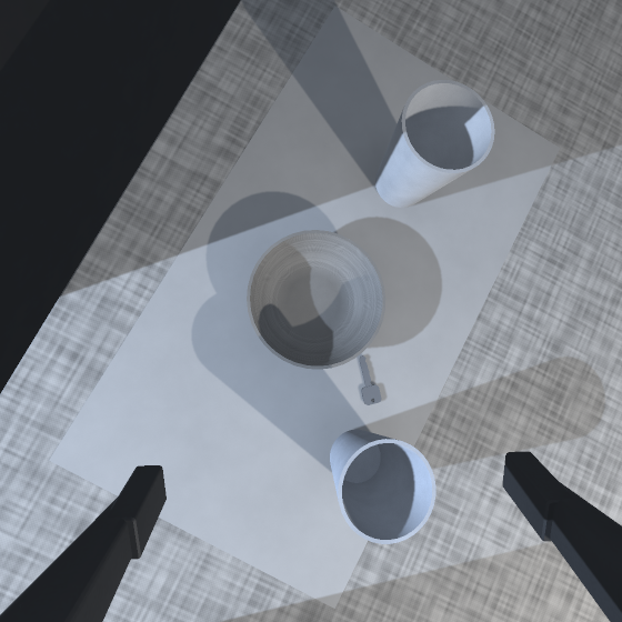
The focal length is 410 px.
distance camera the cup @ (381, 485)
Roughly is fine.
Roughly 38 cm
Calculate the distance from the cup @ (381, 485) to the key @ (369, 388). Roughly is fine.
Roughly 9 cm
what depth is the bowl @ (315, 299) at
Roughly is fine.
Roughly 42 cm
Let me know the depth of the key @ (369, 388). Roughly is fine.
Roughly 41 cm
Find the depth of the spot at pixel (512, 415). Roughly is fine.
Roughly 44 cm
Could you estimate how far the spot at pixel (242, 383) is from the camera? Roughly is fine.
Roughly 40 cm
